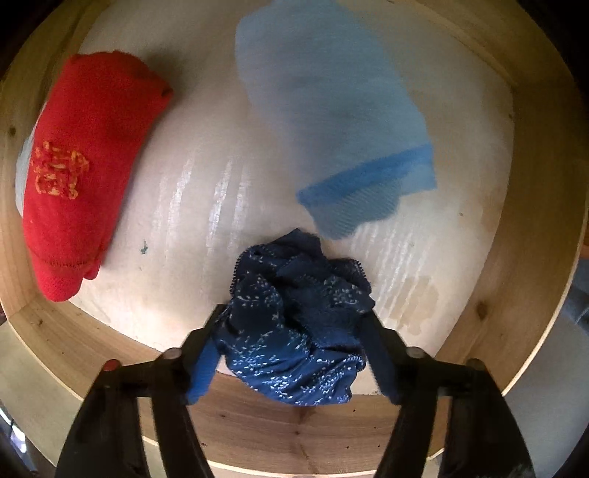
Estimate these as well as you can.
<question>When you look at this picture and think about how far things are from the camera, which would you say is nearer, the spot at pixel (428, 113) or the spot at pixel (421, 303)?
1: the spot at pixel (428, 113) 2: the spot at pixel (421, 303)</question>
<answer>1: the spot at pixel (428, 113)</answer>
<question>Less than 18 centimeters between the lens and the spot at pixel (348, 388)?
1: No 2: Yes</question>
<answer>2: Yes</answer>
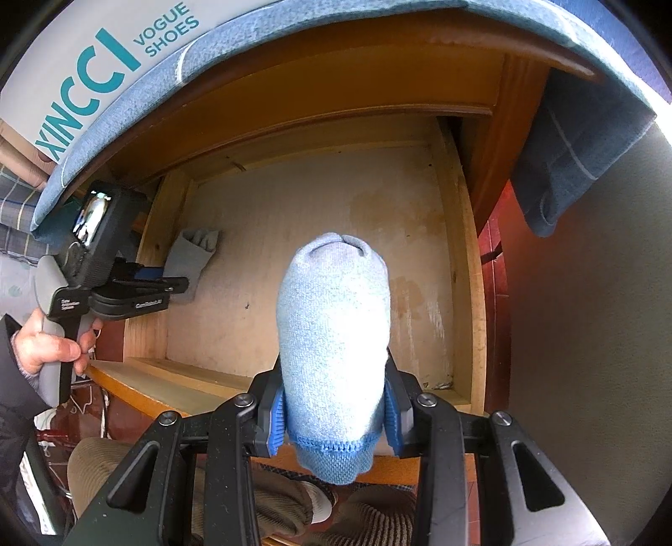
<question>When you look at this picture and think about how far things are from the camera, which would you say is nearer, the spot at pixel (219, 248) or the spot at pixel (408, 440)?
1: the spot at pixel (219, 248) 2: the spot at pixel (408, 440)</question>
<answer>2: the spot at pixel (408, 440)</answer>
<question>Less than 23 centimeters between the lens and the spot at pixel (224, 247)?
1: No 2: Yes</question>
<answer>1: No</answer>
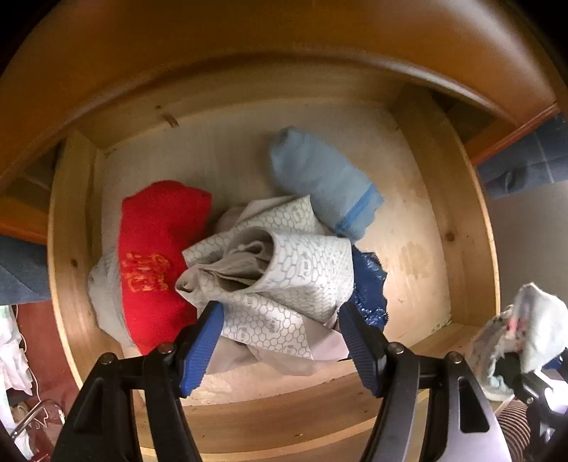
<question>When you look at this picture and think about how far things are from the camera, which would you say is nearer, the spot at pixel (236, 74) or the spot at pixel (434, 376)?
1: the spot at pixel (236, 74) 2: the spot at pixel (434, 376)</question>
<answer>2: the spot at pixel (434, 376)</answer>
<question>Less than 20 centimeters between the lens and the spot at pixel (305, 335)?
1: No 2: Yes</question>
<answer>2: Yes</answer>
